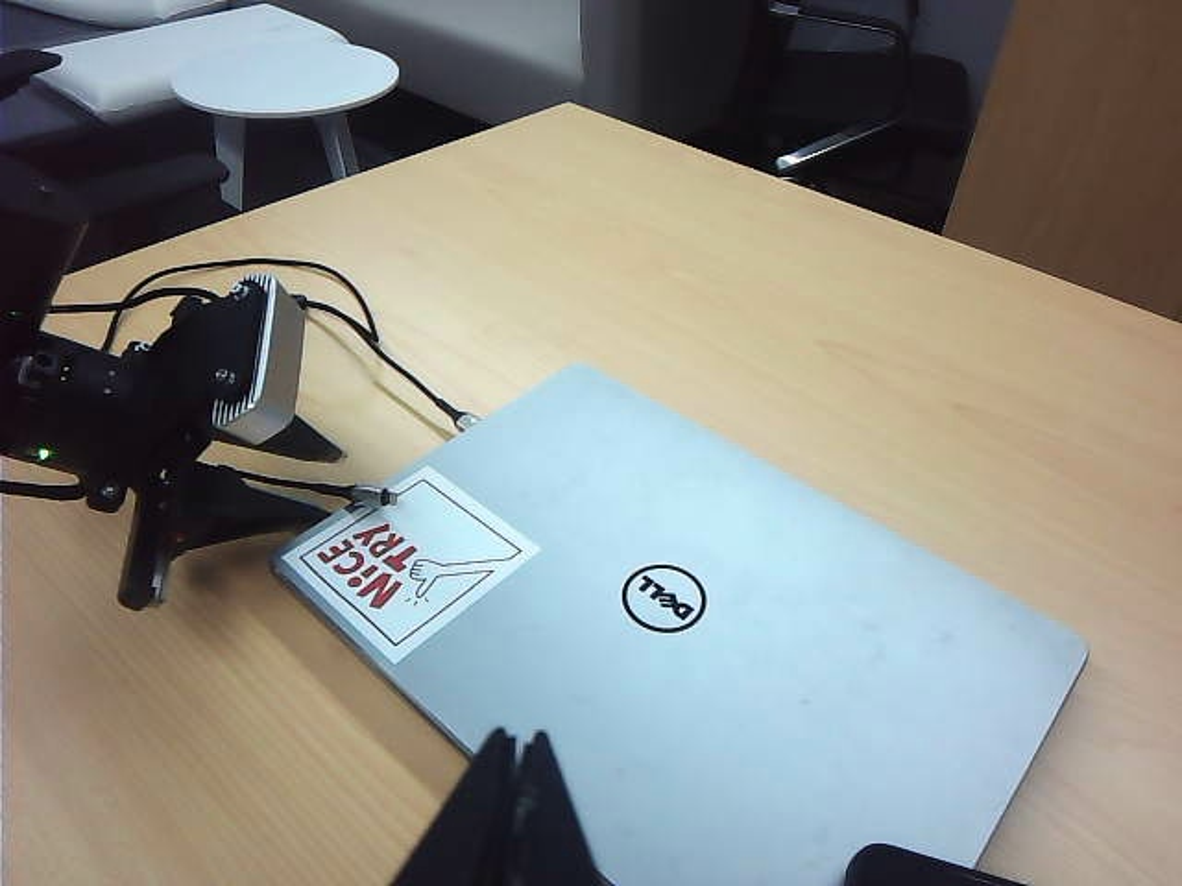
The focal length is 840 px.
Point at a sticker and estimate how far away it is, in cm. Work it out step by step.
Location: (396, 571)
Opposite edges: (334, 614), (478, 504)
Size in pixels = √((478 − 334)² + (614 − 504)²) = 181 px
Real size ≈ 9.1 cm
Distance = focal length × real size ÷ size in pixels = 840 × 9.1 ÷ 181 = 42.2 cm
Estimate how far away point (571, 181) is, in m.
0.80
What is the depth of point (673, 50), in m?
2.12
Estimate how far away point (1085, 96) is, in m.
1.61
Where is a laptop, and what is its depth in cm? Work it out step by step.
Location: (769, 687)
Opposite edges: (391, 507), (989, 837)
Size in pixels = √((989 − 391)² + (837 − 507)²) = 683 px
Real size ≈ 30.6 cm
Distance = focal length × real size ÷ size in pixels = 840 × 30.6 ÷ 683 = 37.6 cm
